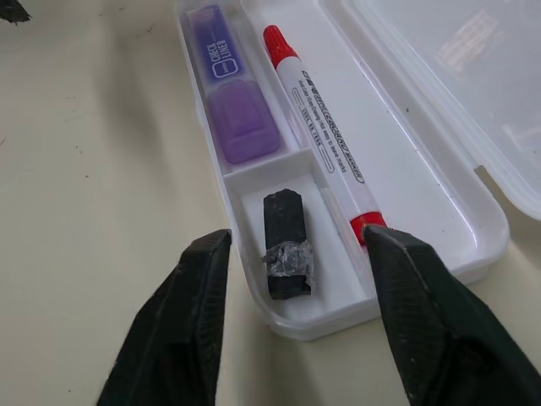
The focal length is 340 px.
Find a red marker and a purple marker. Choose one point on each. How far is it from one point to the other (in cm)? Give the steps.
Red marker: pixel (331, 151), depth ≈ 13.6 cm
Purple marker: pixel (247, 131), depth ≈ 14.9 cm
Gap in the image plane ≈ 3.7 cm
Depth gap = 14.9 - 13.6 = 1.3 cm
Distance = √(gap in the image plane² + depth gap²) = √(3.7² + 1.3²) = 3.9 cm
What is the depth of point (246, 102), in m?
0.154
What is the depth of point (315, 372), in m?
0.109
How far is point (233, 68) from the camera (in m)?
0.161
